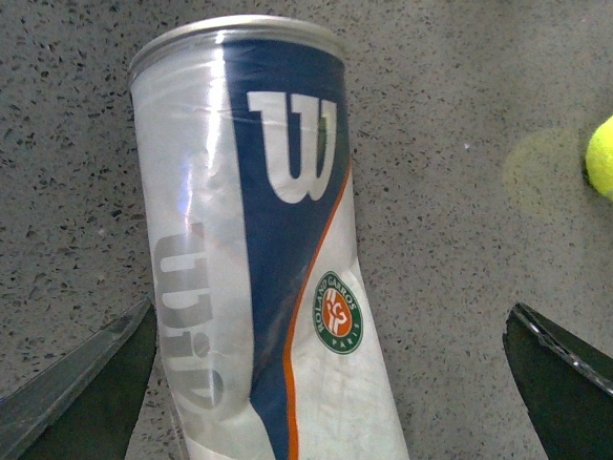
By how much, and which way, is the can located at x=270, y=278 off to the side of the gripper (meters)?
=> Something like 0.013 meters left.
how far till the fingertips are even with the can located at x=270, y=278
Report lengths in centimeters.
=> Looks like 1.5 centimeters.
